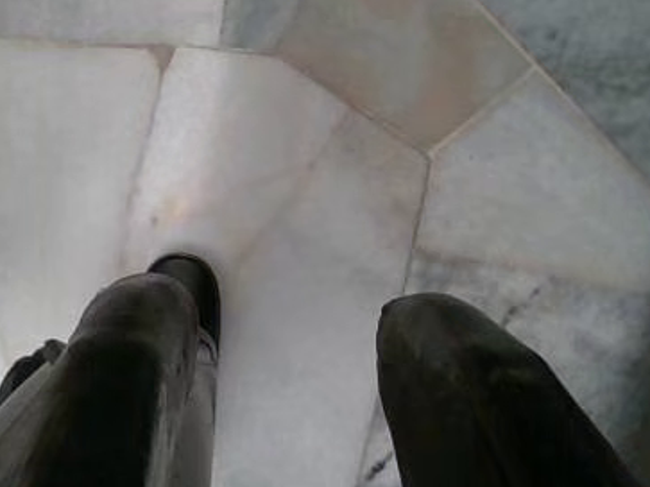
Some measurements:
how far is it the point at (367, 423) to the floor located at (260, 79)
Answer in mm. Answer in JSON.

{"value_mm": 320}

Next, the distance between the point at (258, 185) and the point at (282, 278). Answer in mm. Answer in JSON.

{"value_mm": 84}

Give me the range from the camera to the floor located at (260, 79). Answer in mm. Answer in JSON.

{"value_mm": 618}

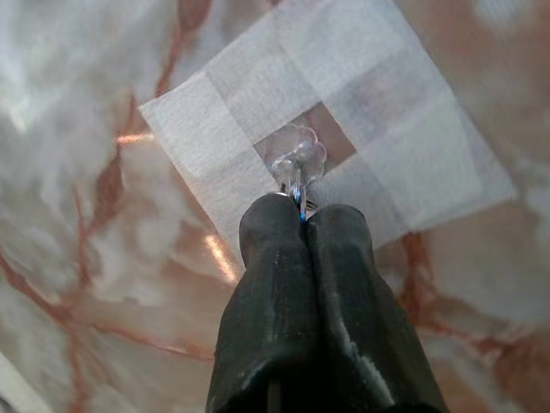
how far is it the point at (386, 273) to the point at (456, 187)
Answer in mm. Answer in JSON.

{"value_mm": 42}

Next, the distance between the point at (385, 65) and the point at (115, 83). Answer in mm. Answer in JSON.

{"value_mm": 108}

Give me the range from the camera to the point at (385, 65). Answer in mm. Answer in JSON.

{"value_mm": 120}

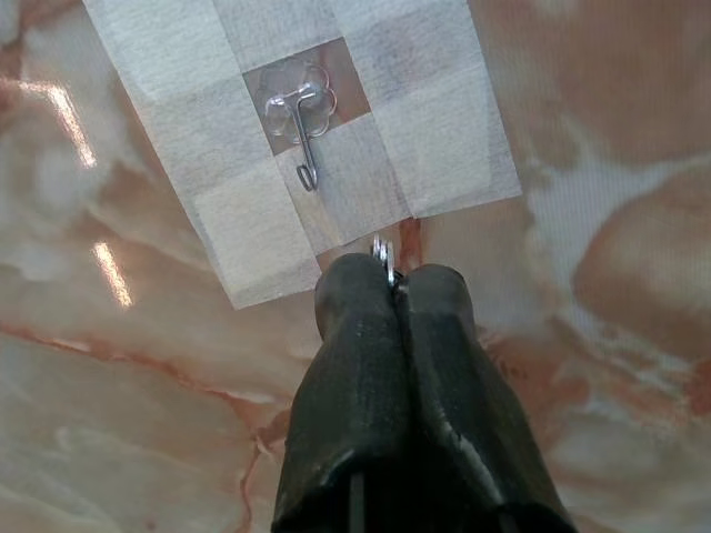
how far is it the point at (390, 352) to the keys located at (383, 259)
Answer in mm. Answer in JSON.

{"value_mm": 49}

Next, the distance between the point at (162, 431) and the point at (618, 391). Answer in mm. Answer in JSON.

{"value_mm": 182}

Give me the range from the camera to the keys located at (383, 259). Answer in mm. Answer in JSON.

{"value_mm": 117}

